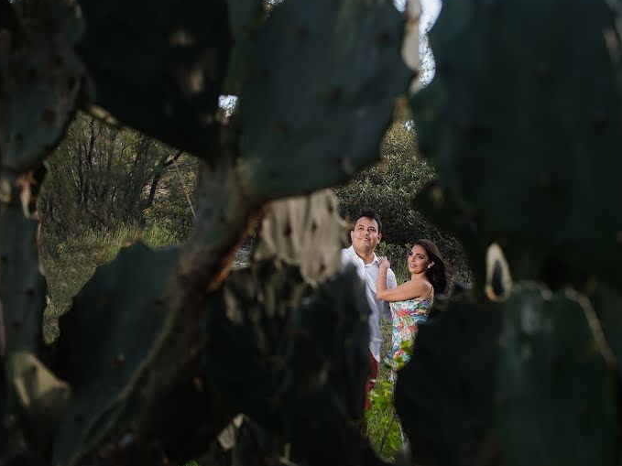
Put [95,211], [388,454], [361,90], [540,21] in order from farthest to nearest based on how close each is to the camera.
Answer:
1. [95,211]
2. [388,454]
3. [361,90]
4. [540,21]

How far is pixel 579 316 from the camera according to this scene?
73cm

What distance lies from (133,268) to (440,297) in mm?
462

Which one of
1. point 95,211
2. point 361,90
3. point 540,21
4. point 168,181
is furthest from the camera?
point 168,181

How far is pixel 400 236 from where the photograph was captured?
516 inches

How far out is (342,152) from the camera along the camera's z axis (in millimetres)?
948

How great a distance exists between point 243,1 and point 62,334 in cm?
61

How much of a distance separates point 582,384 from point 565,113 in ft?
0.83

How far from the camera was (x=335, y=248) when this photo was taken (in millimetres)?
1386

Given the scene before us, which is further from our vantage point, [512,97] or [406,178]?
[406,178]

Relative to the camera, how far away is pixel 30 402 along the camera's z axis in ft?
3.71

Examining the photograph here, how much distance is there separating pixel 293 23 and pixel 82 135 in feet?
28.3

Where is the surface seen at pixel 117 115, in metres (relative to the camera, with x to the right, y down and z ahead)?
(-0.26, -0.16, 1.04)

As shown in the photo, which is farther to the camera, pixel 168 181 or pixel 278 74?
pixel 168 181

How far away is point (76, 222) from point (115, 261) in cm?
662

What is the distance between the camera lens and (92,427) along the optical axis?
110cm

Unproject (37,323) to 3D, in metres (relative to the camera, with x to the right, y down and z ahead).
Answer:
(-0.42, 0.14, 1.19)

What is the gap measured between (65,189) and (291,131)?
4.24 m

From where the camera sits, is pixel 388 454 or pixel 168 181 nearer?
pixel 388 454

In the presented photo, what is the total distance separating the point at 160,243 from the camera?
8346 millimetres

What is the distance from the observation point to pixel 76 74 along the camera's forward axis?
1202mm

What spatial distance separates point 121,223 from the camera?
8.92 meters

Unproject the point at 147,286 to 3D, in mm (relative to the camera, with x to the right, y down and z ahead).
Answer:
(-242, 78, 1140)
